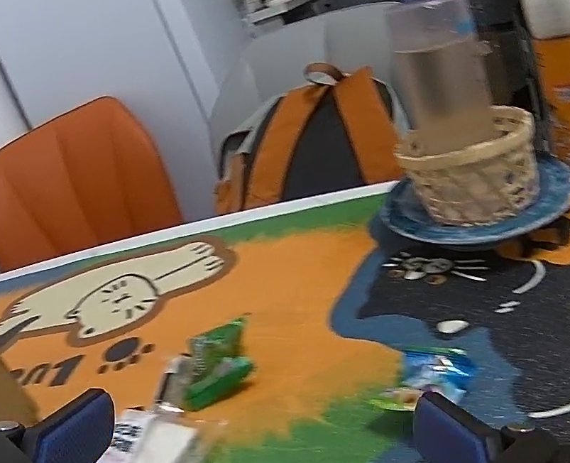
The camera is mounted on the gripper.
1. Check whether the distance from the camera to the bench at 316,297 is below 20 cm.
No.
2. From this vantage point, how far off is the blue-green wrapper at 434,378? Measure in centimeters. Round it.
26 cm.
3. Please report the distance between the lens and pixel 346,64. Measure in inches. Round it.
35 in.
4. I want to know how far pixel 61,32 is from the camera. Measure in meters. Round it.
1.15 m.
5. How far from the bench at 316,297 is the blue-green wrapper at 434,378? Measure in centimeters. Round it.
16 cm.
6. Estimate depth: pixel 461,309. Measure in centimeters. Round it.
34 cm.
